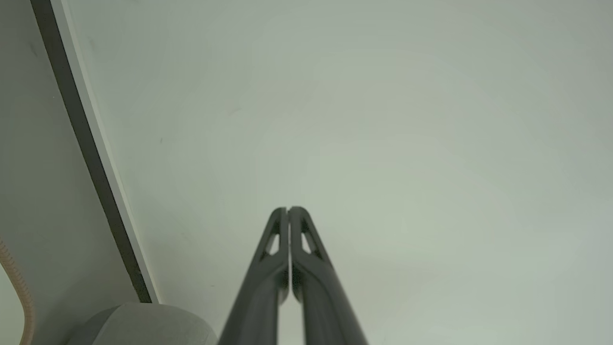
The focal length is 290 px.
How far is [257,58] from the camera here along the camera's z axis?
0.572 metres

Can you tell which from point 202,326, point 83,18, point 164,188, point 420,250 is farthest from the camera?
point 420,250

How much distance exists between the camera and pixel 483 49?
0.579 meters

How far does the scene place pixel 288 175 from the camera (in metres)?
0.692

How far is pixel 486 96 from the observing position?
0.619 metres

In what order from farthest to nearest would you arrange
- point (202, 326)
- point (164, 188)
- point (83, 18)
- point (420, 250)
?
point (420, 250) > point (164, 188) > point (202, 326) > point (83, 18)

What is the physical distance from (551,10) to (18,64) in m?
0.966

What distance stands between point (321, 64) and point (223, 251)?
1.807 feet

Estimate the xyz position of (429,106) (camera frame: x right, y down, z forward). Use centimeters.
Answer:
(25.4, -13.6, 62.9)

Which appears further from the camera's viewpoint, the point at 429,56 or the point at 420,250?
the point at 420,250

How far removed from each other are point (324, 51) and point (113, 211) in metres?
0.650

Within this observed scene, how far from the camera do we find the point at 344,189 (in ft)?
2.349

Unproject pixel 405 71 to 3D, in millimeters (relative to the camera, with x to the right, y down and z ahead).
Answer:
(194, -197, 597)

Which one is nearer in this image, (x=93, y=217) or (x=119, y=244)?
(x=93, y=217)

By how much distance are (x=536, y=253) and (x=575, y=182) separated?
0.732 feet

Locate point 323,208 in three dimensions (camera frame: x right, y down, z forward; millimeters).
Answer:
(44, 93, 739)

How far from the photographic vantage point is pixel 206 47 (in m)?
0.558

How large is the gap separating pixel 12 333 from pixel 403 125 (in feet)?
2.485

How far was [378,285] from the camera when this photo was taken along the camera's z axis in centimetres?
87.0

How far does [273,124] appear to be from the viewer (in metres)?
0.634

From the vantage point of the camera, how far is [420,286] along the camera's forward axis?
872mm

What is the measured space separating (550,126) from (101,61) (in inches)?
36.98
